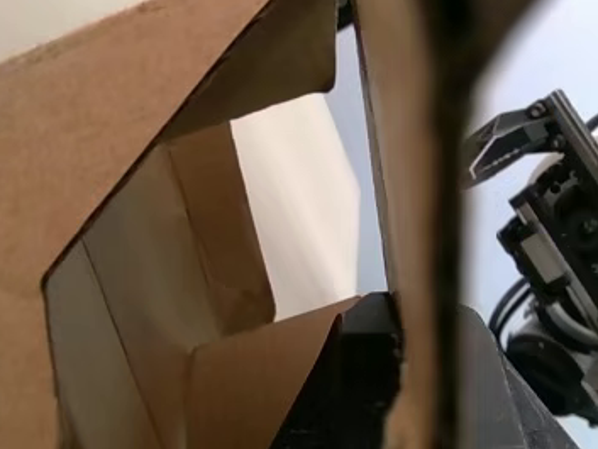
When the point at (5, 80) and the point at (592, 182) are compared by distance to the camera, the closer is the point at (5, 80).
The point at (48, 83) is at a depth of 5.9 centimeters.
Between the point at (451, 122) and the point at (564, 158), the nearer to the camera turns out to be the point at (451, 122).
